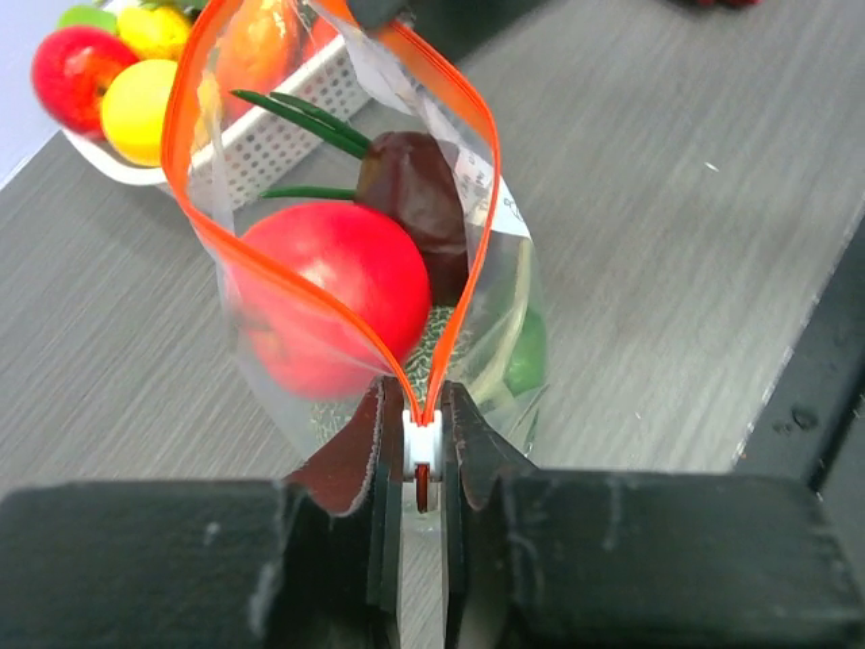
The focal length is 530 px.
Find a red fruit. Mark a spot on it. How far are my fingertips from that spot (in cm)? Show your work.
Where the fingertips would meet: pixel (421, 392), depth ≈ 14.9 cm
Red fruit: pixel (79, 60), depth ≈ 36.9 cm
Forward = object depth − fingertip depth = 36.9 − 14.9 = 22.0 cm
Right of the fingertips ≈ -24.6 cm
Down from the fingertips ≈ -20.6 cm
Straight-line distance = √(forward² + right² + down²) = √(22.0² + (-24.6)² + (-20.6)²) = 38.9 cm
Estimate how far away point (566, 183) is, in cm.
40.1
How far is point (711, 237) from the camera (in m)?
0.360
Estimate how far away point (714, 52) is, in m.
0.418
